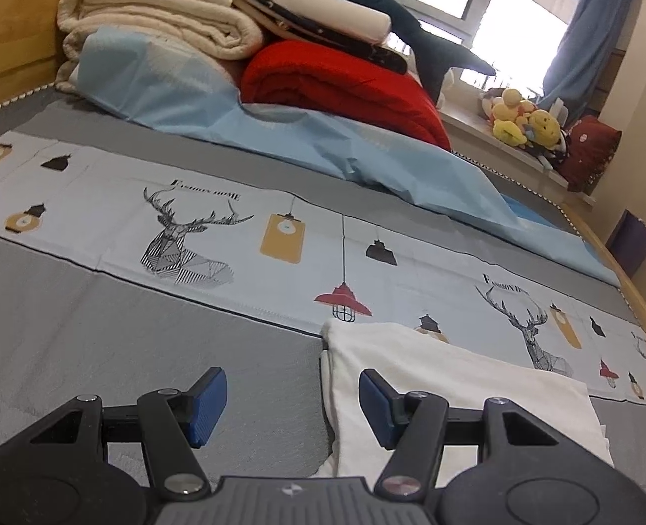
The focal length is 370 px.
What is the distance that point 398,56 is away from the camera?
0.88 m

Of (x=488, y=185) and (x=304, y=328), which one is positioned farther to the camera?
(x=488, y=185)

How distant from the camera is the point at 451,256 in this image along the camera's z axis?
2.350 ft

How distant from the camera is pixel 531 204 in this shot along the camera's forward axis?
4.127ft

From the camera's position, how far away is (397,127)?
0.87 meters

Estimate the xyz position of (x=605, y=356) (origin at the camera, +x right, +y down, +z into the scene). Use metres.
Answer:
(0.647, 0.197, 0.639)

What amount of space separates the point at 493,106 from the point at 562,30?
1.10m

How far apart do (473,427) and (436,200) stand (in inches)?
32.46

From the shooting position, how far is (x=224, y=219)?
1.854 ft

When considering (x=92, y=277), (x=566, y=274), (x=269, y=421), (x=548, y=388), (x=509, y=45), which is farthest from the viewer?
(x=509, y=45)

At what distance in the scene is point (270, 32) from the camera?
33.84 inches

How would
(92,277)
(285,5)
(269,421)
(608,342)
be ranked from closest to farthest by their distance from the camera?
1. (269,421)
2. (92,277)
3. (608,342)
4. (285,5)

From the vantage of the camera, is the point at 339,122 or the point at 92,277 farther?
the point at 339,122

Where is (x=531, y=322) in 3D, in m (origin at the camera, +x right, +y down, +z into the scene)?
(0.408, 0.109, 0.632)

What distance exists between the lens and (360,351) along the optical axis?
416mm

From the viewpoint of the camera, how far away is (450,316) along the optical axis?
0.56m

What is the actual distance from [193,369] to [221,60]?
0.79m

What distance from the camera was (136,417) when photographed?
0.08 metres

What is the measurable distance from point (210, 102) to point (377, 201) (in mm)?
456

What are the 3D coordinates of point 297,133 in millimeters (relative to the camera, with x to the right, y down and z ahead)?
(-58, -311, 853)

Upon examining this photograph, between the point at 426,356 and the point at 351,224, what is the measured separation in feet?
1.03

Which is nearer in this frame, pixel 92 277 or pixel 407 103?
pixel 92 277

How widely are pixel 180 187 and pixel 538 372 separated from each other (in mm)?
674
